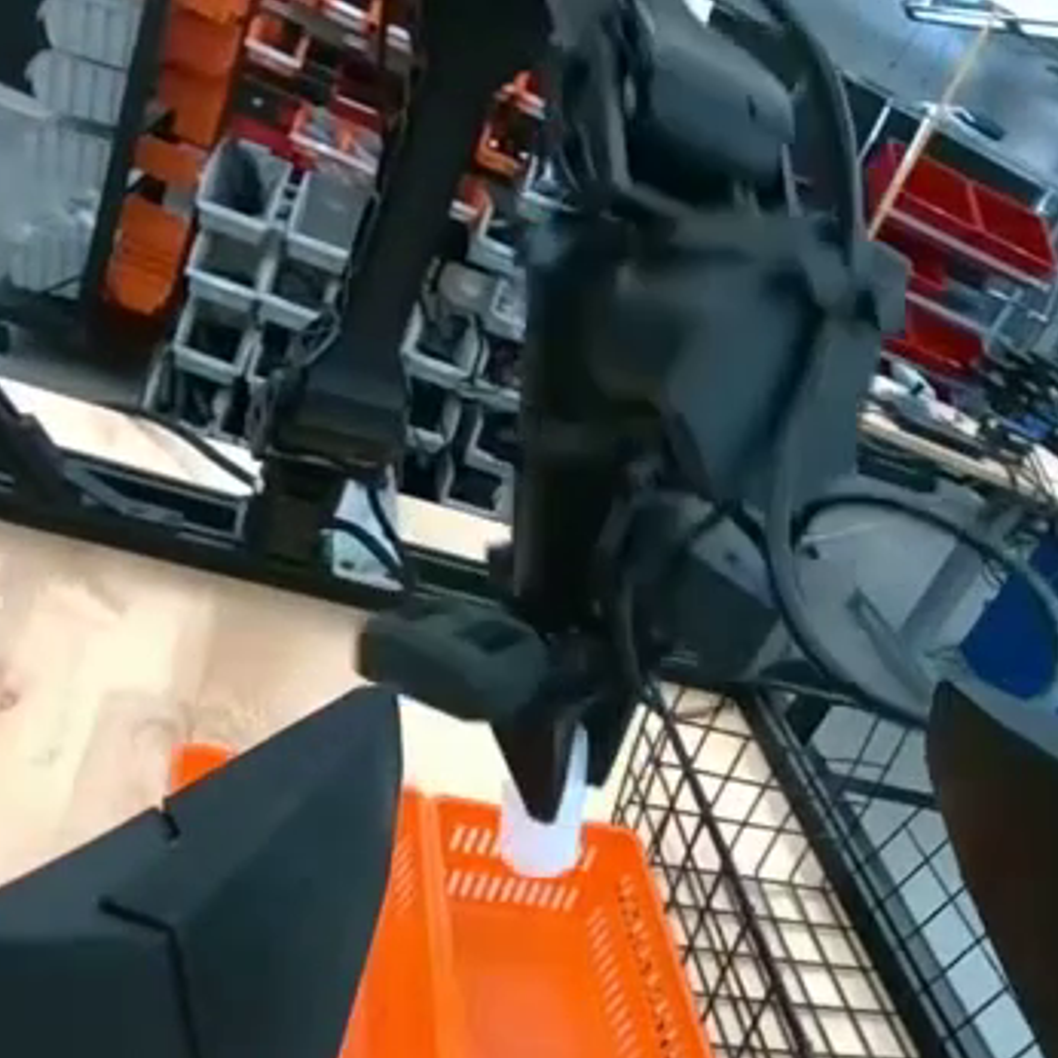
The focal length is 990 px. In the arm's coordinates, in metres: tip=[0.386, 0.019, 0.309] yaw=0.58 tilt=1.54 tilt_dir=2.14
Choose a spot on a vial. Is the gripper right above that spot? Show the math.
Vial: at (542, 854)
Spot straight below the gripper: below the picture
Offset right in the picture ≈ 0.056 m
Offset up in the picture ≈ 0.225 m
Picture right, in the arm's axes = (cos(yaw), sin(yaw)) = (cos(0.58), sin(0.58)) = (0.836, 0.548)
Picture up, in the arm's axes = (-sin(yaw), cos(yaw)) = (-0.548, 0.836)
Move = offset right · picture right + offset up · picture up = 0.056 · (0.836, 0.548) + 0.225 · (-0.548, 0.836) = (-0.076, 0.219) m
Goal = tip + move = (0.386, 0.019) + (-0.076, 0.219) = (0.310, 0.238) m
Distance to move = √((-0.076)² + 0.219²) = 0.232 m
Lined up (within 0.02 m)? 0.232 ≥ 0.02, so no
